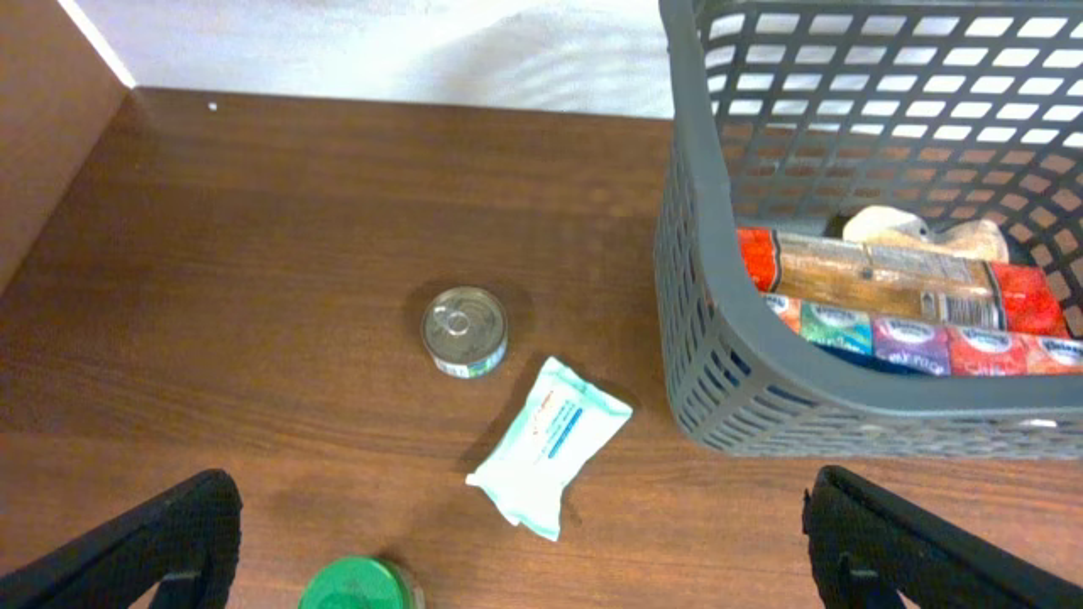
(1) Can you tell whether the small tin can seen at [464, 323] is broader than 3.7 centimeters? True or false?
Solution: true
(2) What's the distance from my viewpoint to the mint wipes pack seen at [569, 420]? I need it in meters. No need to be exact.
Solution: 0.45 meters, roughly.
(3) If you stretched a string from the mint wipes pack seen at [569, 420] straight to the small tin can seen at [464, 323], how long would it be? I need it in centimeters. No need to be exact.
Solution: The distance is about 12 centimeters.
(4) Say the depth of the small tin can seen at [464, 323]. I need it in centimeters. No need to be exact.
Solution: Somewhere near 48 centimeters.
